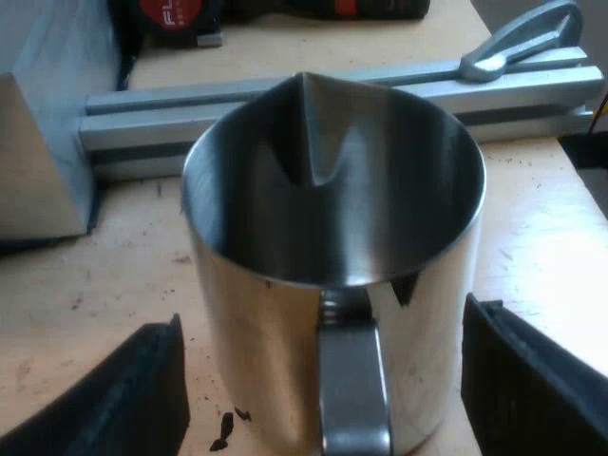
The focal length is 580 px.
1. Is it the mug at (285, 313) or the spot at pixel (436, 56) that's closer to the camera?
The mug at (285, 313)
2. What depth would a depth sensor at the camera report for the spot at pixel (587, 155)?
28.1 cm
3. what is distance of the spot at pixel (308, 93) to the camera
16.7 cm
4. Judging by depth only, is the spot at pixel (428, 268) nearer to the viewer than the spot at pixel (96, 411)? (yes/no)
No
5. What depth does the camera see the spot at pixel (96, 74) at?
29.1 cm
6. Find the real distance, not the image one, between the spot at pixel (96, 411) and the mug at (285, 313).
5.2 cm
